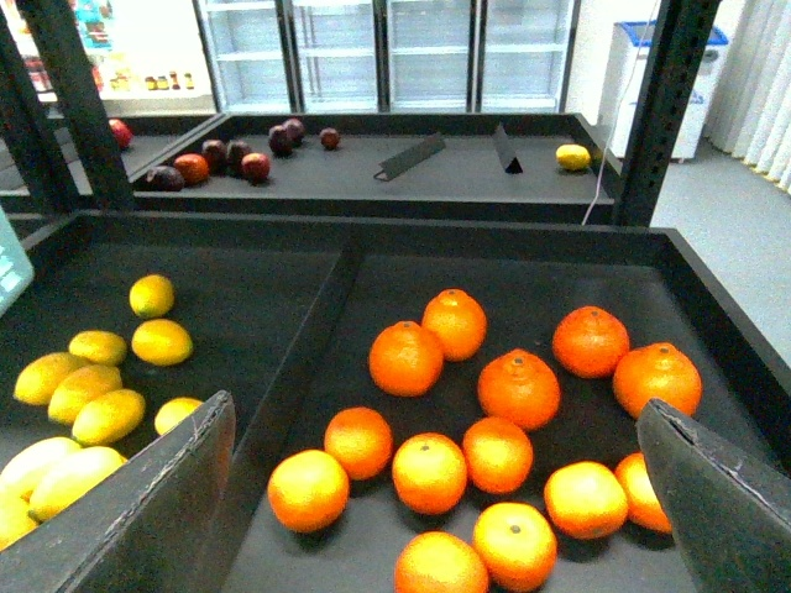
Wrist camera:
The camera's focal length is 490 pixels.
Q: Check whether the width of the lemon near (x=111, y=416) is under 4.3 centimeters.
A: No.
